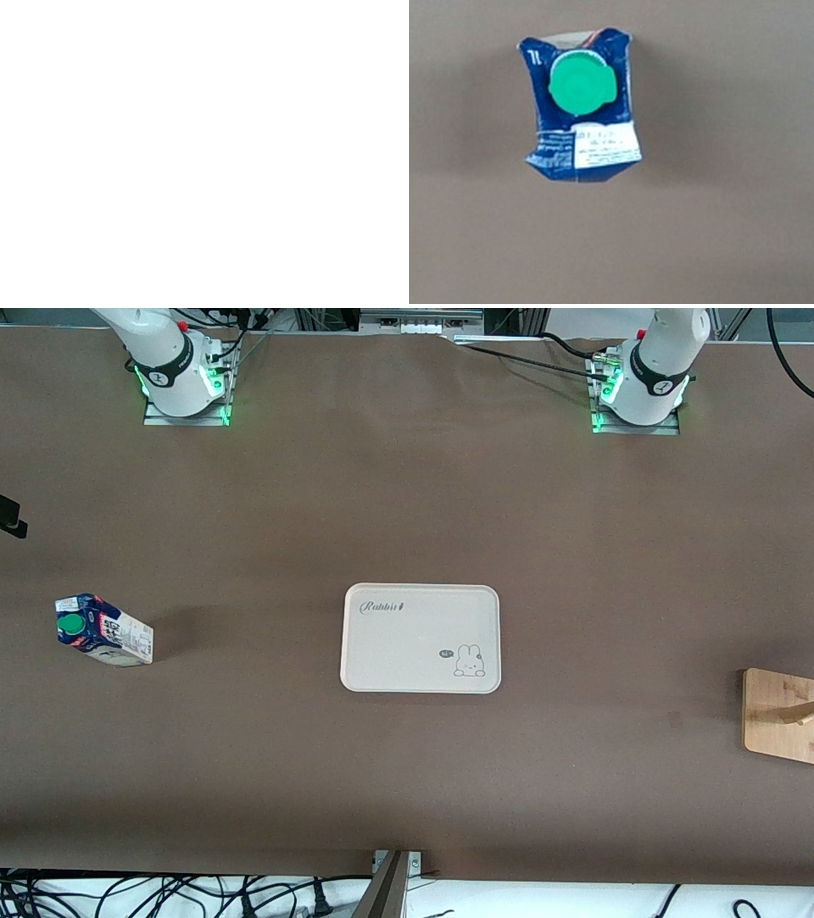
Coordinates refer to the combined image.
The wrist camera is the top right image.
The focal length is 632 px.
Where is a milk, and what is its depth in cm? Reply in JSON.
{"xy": [582, 108], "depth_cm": 32.5}
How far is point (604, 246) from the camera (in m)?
0.548
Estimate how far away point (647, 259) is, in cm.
54.8
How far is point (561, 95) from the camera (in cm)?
32.5
